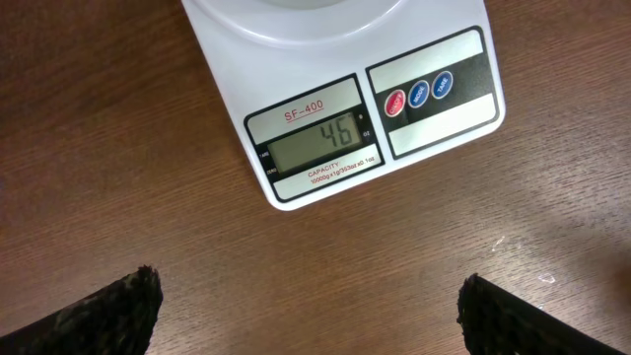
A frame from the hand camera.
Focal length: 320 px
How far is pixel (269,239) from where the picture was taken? ~214 mm
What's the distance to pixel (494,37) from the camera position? ~199 mm
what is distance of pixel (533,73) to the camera ~203 mm
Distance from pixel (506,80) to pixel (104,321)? ~235 mm
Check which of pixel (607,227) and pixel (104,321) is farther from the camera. pixel (607,227)
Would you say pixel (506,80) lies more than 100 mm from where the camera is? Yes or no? yes
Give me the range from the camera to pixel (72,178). ~205 mm
